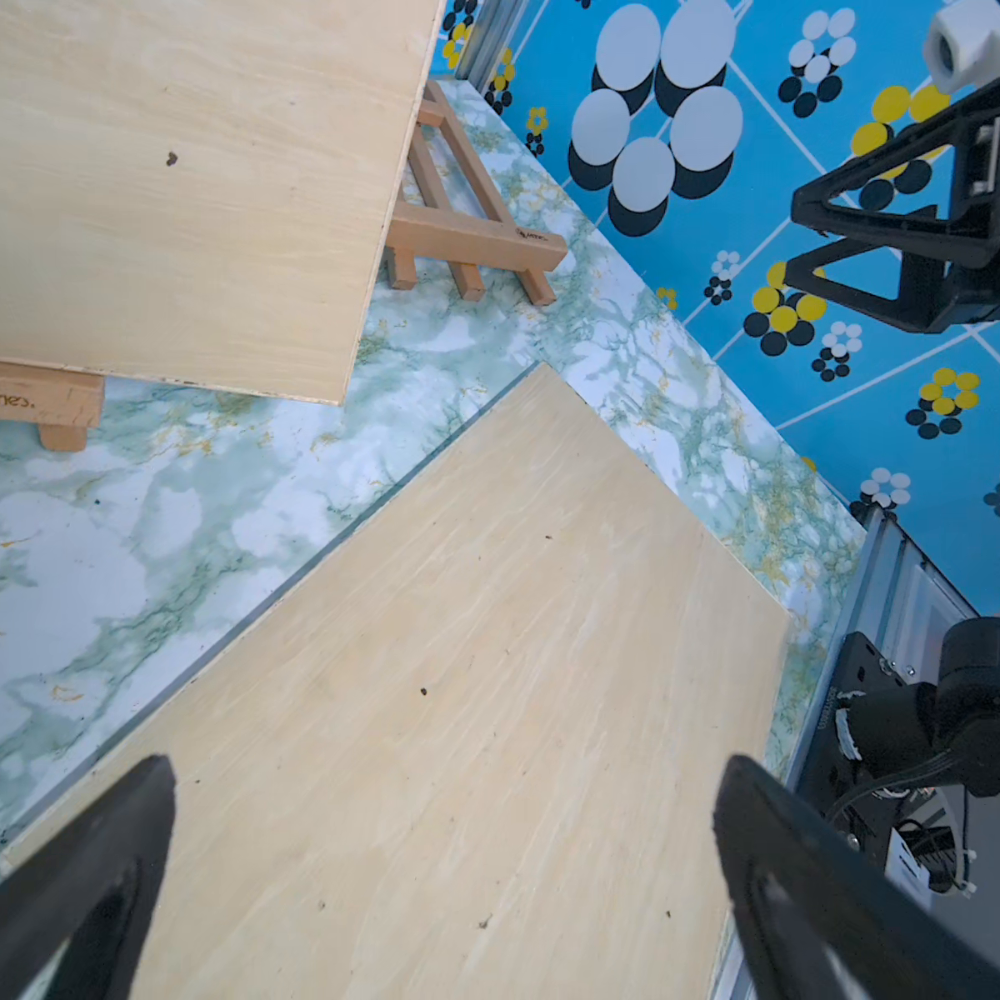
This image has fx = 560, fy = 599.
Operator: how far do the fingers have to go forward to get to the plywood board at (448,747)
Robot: 14.4 centimetres
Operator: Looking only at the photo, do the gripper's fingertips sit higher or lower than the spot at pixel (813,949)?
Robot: Higher
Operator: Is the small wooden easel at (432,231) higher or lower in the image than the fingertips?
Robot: Higher
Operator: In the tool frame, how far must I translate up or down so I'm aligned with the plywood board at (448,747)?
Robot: Down 17.4 centimetres
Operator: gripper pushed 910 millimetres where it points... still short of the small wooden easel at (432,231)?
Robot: No
